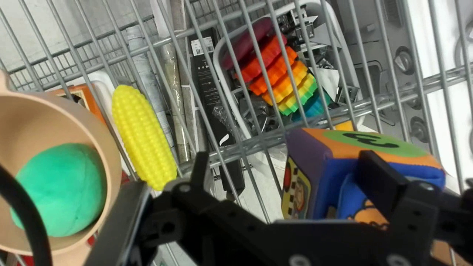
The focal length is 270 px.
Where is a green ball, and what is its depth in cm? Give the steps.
Position in the image: (61, 190)
Endpoints: (47, 149), (89, 224)
Span in the image = √((89 - 47)² + (224 - 149)²) = 86 px
Actual span ≈ 6.2 cm
Distance = focal length × actual span / span in the image = 270 × 6.2 / 86 = 19.5 cm
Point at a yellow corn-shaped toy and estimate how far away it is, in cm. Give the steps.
Position in the image: (142, 135)
Endpoints: (124, 145), (162, 128)
Span in the image = √((162 - 124)² + (145 - 128)²) = 42 px
Actual span ≈ 3.1 cm
Distance = focal length × actual span / span in the image = 270 × 3.1 / 42 = 19.9 cm
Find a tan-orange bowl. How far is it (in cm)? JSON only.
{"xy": [87, 125], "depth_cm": 18.1}
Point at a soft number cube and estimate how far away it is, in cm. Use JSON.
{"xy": [314, 166], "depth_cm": 17.4}
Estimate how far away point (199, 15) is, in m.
0.764
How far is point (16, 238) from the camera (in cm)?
20.5
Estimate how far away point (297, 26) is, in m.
0.640
